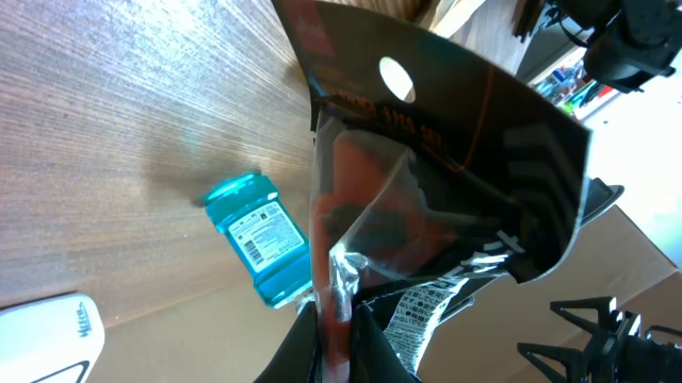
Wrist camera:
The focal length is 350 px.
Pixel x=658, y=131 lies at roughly 83.1 in from the camera.
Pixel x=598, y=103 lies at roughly 85.8 in from the camera.
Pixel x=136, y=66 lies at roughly 7.2 in from the camera.
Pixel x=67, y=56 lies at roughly 6.2 in from the camera.
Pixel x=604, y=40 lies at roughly 14.4 in from the camera.
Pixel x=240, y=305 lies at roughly 30.4 in from the camera.
